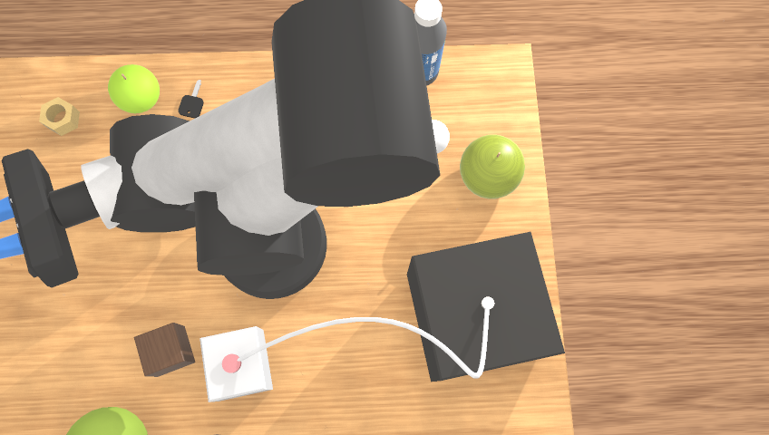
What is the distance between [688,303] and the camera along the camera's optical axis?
4.633 ft

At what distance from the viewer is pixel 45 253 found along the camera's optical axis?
63.0cm

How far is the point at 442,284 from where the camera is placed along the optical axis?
635mm

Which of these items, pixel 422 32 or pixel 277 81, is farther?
pixel 422 32

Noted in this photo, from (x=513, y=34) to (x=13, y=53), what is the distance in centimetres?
125.2

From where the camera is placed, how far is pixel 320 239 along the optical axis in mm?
726

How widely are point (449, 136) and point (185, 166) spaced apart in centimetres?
34.1

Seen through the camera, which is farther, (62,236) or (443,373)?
(62,236)

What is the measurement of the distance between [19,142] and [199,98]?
0.23 meters

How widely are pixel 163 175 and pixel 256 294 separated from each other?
18.2 cm

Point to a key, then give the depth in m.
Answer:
[191,103], 0.803 m

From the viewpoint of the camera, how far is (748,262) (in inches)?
56.64

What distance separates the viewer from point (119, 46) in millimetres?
1562

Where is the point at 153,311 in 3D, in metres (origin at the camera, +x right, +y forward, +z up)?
(-0.272, 0.736, -0.111)

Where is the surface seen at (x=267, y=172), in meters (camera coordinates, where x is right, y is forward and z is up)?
(-0.087, 0.460, 0.033)

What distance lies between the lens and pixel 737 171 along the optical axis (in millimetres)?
1496

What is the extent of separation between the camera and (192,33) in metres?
1.57

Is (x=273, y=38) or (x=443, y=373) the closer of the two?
(x=273, y=38)
